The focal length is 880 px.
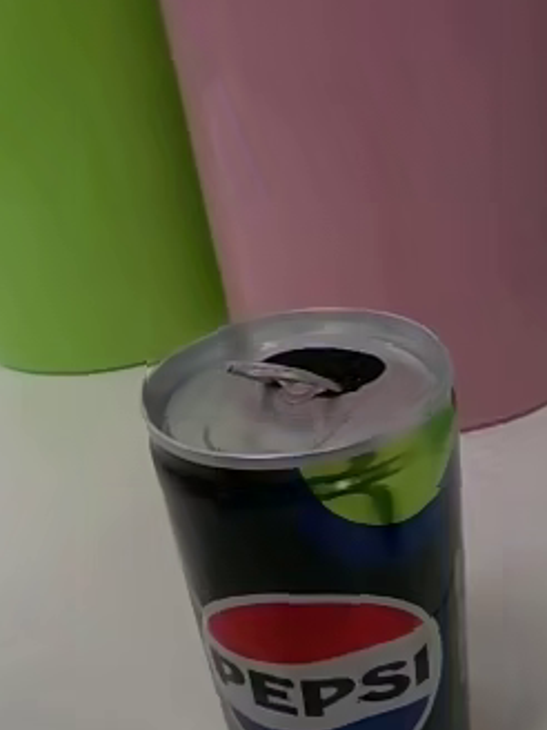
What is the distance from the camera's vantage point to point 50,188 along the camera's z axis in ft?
1.20

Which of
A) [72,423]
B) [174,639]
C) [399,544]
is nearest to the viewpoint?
[399,544]

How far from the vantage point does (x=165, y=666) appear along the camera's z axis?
229 millimetres

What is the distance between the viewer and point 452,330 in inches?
11.55

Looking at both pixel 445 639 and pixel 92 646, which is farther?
pixel 92 646

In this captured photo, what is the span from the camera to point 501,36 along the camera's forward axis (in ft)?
0.85

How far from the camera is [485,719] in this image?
0.644 feet

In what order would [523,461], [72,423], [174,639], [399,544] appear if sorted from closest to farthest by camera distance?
[399,544] < [174,639] < [523,461] < [72,423]

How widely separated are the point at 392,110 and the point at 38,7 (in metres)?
0.15

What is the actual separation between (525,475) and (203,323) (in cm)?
17.6

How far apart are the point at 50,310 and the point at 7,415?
49 millimetres

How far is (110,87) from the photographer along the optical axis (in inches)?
13.89

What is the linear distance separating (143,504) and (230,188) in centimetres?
11.0

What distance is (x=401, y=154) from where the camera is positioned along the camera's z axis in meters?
0.27

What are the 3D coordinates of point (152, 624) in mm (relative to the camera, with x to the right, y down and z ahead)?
(-35, 75, 246)

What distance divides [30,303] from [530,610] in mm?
258

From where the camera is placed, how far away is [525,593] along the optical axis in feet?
0.77

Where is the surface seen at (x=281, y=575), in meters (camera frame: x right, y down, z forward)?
(0.001, 0.032, 0.132)

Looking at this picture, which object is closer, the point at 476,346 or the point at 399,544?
the point at 399,544

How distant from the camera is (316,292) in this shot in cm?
29.5

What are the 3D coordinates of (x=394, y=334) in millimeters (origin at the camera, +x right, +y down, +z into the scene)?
(21, -5, 152)

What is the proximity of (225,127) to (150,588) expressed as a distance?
5.70 inches
